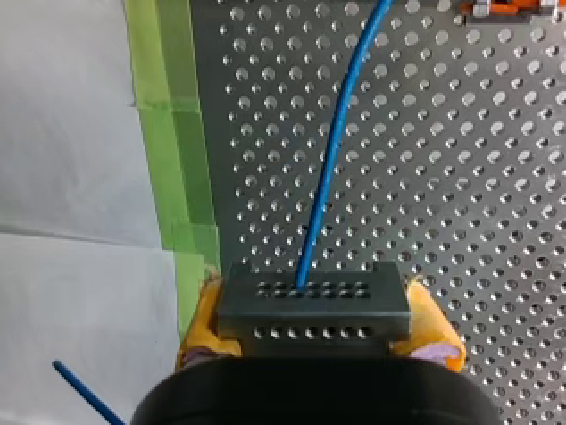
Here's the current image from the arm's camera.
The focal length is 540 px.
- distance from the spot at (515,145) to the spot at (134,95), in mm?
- roughly 282 millimeters
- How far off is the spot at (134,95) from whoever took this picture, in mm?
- Around 418 millimeters.
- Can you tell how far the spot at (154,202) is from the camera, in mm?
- The camera is 447 millimeters from the spot at (154,202).
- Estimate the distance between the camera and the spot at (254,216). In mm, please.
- I'd estimate 432 millimeters.
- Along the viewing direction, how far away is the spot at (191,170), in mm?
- Estimated at 429 millimeters.
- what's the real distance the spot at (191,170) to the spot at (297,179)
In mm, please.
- 85 millimeters or so.
